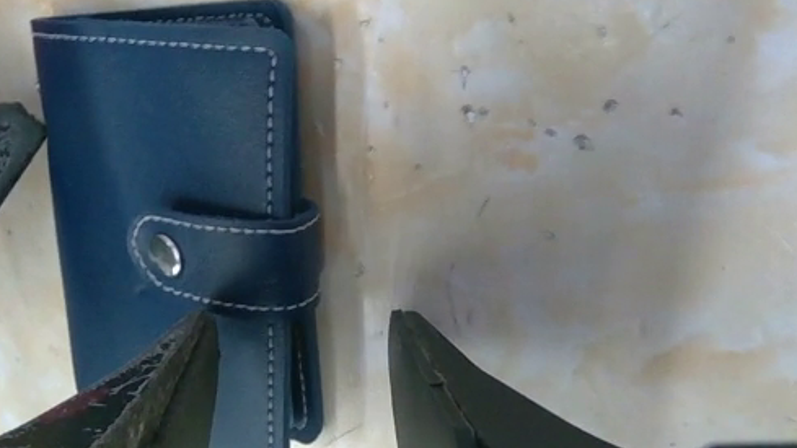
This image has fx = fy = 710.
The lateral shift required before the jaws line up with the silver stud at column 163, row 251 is 0.032 m left.
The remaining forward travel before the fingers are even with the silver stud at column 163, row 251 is 0.017 m.
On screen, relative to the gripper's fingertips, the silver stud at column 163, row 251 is higher.
